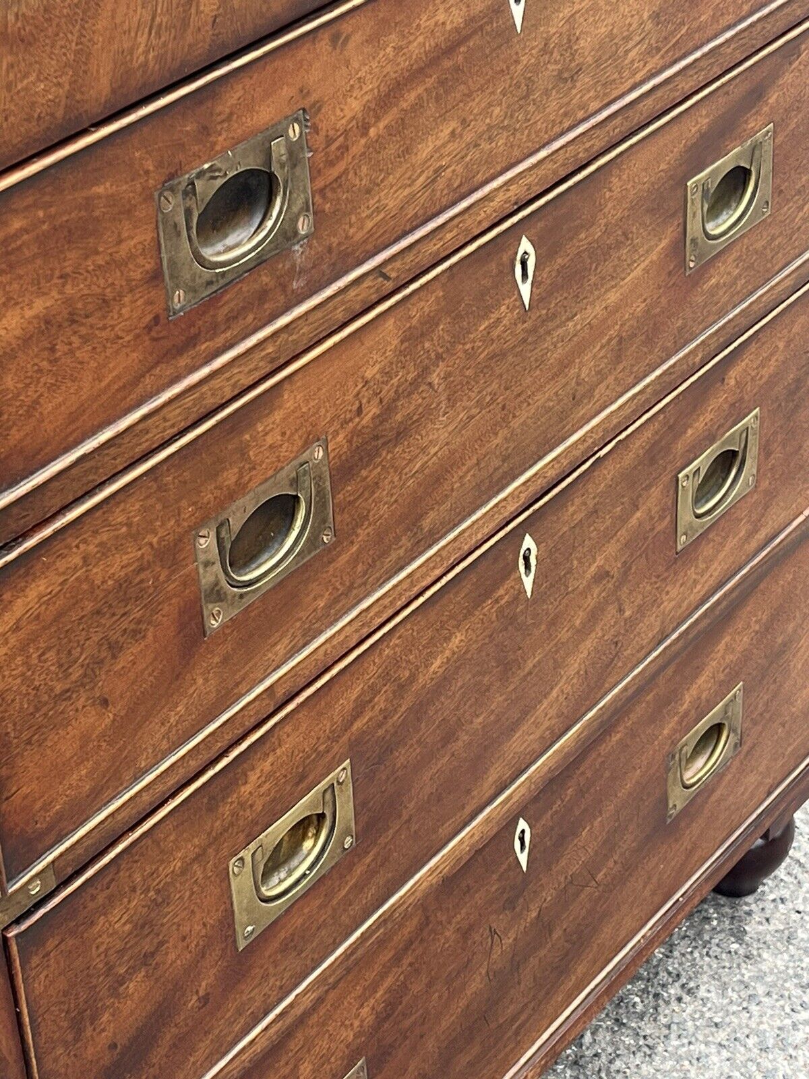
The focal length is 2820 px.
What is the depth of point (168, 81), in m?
1.18
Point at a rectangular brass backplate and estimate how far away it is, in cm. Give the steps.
Pixel: (235, 213)
Endpoints: (166, 297), (307, 116)
Size in pixels = sqrt((307 - 166)**2 + (297 - 116)**2) = 229 px
Actual size ~ 10.0 cm
Depth = focal length * actual size / size in pixels = 2820 * 10.0 / 229 = 123.1 cm
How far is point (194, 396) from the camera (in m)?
1.24
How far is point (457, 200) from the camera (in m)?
1.34
